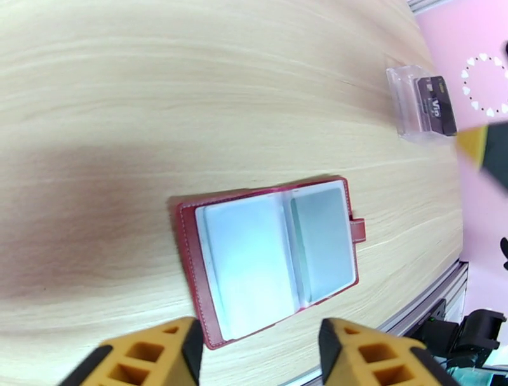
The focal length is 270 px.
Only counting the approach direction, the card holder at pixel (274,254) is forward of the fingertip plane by 9.1cm.
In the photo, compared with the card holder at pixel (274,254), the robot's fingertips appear lower.
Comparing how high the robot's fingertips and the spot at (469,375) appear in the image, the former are higher.
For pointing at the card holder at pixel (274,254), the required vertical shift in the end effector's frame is down.
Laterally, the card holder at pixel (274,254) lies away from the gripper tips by 1.1cm right.
